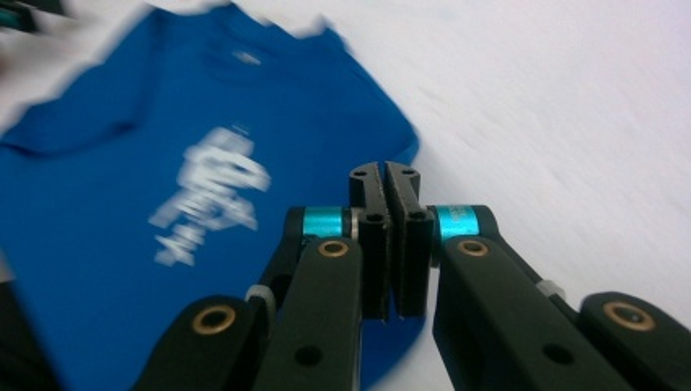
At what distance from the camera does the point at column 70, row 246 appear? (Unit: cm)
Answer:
The point at column 70, row 246 sits about 22.4 cm away.
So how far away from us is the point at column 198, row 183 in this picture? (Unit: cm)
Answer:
21.7 cm.
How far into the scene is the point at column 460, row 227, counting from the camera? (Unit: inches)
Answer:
Depth: 3.5 in.
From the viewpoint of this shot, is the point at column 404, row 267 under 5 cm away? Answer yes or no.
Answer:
No.
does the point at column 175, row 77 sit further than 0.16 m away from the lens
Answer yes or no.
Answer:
Yes.
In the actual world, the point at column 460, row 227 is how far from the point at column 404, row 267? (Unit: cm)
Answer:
About 1.7 cm apart.
